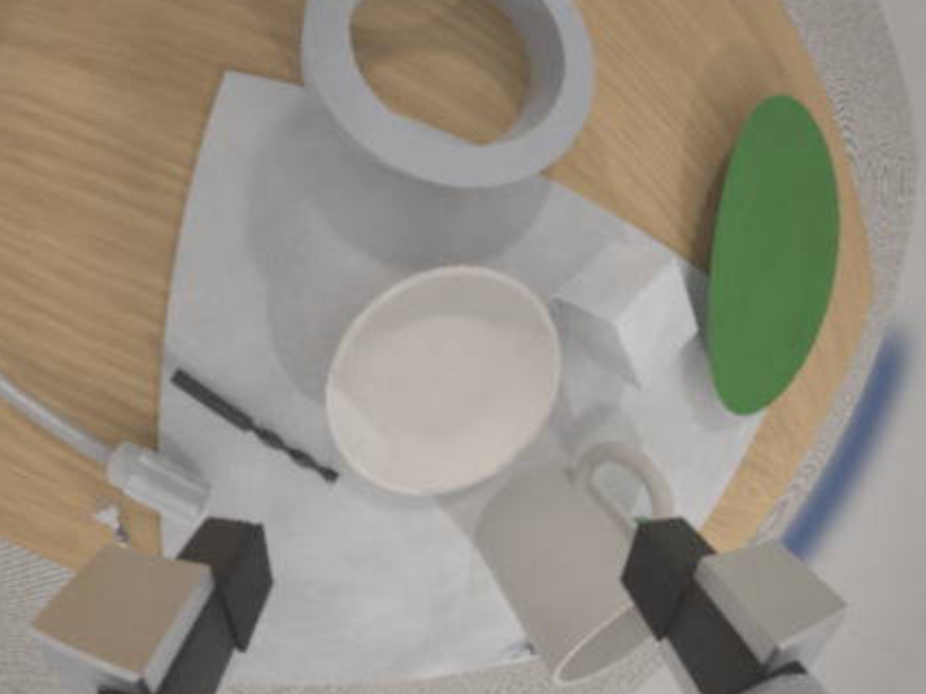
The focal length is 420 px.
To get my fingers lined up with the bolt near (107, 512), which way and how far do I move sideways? 14.5 cm left
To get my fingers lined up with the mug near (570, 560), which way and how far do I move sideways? 5.9 cm right
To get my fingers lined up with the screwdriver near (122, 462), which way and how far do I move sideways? 12.1 cm left
